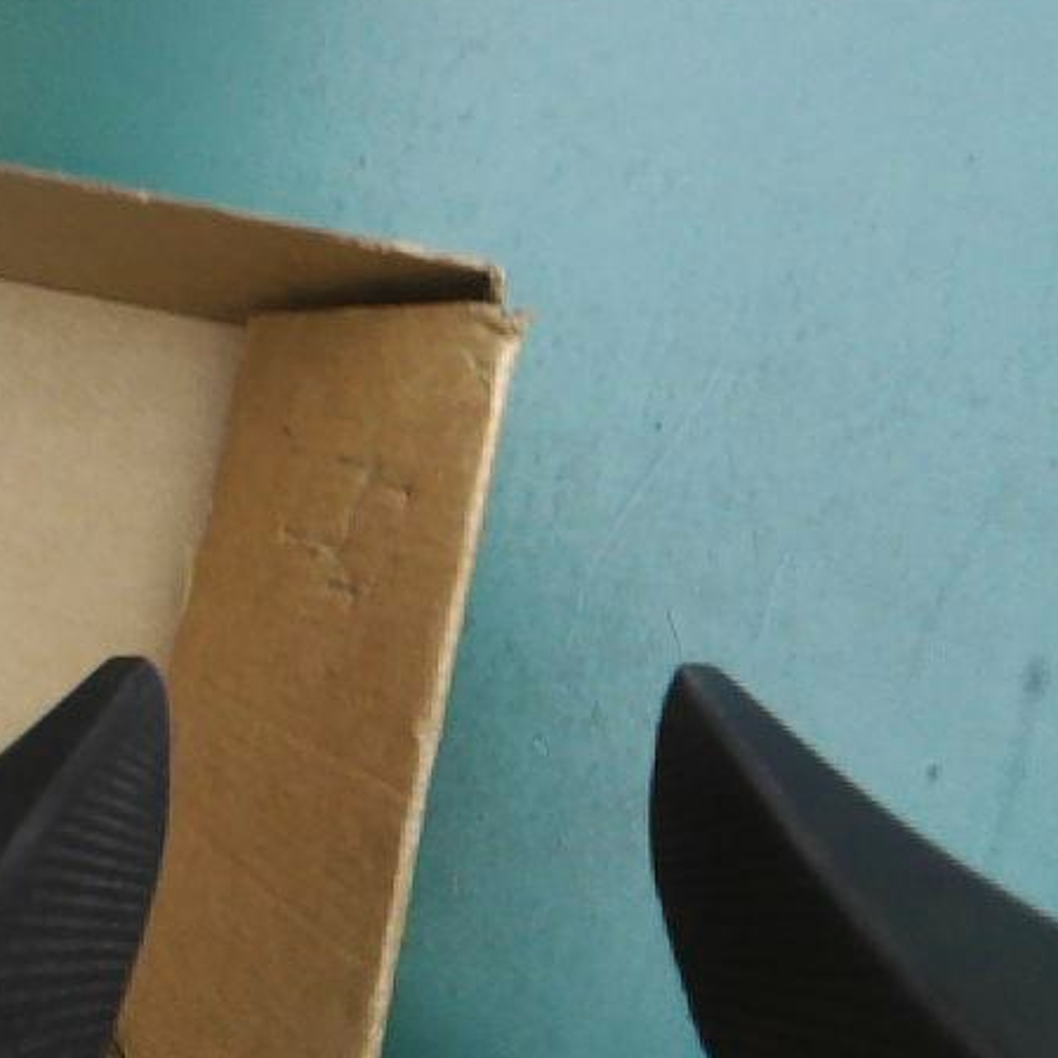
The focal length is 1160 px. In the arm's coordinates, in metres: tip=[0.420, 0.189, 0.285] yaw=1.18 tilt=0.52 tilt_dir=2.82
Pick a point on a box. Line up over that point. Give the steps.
Box: at (1, 427)
Spot straight below the gripper: (421, 696)
Gap right in the image ≈ -0.115 m
Gap up in the image ≈ 0.063 m
Image right, in the arm's axes = (cos(yaw), sin(yaw)) = (cos(1.18), sin(1.18)) = (0.381, 0.925)
Image up, in the arm's axes = (-sin(yaw), cos(yaw)) = (-0.925, 0.381)
Move = gap right × image right + gap up × image up = -0.115 × (0.381, 0.925) + 0.063 × (-0.925, 0.381) = (-0.102, -0.082) m
Goal = tip + move = (0.420, 0.189) + (-0.102, -0.082) = (0.318, 0.107) m
Length of the move = √((-0.102)² + (-0.082)²) = 0.131 m
Lined up to begin with (within 0.02 m)? 0.131 ≥ 0.02, so no
